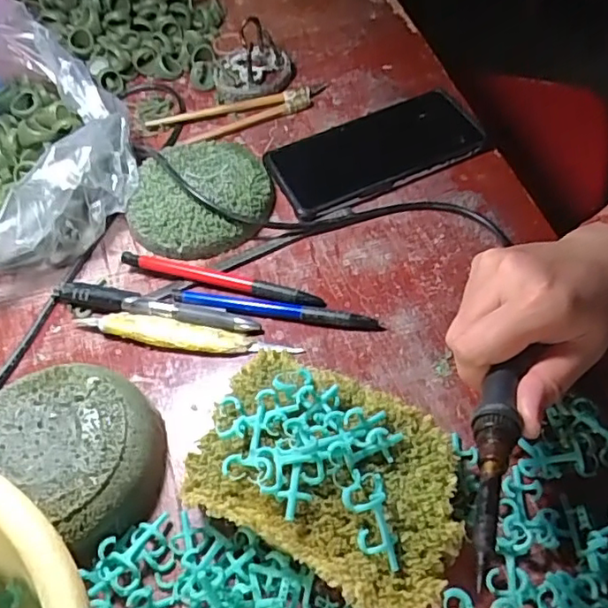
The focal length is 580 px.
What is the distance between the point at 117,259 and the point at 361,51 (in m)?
0.30

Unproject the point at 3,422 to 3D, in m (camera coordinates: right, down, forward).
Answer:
(-0.159, 0.063, 0.313)

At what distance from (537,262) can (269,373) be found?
0.15 meters

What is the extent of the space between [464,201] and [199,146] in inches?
8.17

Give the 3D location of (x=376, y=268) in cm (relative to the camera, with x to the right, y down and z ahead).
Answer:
(5.0, -2.4, 39.3)

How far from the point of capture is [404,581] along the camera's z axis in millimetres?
253

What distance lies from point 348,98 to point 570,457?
13.76 inches

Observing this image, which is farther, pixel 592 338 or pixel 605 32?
pixel 605 32

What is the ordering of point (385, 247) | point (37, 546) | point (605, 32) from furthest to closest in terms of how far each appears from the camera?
point (605, 32)
point (385, 247)
point (37, 546)

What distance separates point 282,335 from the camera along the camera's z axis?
0.37 meters

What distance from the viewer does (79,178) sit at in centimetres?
38.5

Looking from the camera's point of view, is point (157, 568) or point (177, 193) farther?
point (177, 193)

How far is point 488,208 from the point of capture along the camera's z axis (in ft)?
1.35

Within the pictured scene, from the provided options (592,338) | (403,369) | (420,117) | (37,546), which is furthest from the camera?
(420,117)

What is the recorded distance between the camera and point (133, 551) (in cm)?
29.0

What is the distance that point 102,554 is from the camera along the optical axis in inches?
11.46

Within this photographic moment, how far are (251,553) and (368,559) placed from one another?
0.199 feet

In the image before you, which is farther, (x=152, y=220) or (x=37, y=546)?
(x=152, y=220)

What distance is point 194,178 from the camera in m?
0.42

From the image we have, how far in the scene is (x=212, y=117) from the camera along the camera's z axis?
50.0cm

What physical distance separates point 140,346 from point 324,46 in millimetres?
343

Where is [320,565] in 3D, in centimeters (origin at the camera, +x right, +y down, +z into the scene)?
(0.7, 11.5, 25.2)

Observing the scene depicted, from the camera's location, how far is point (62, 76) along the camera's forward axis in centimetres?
45.8
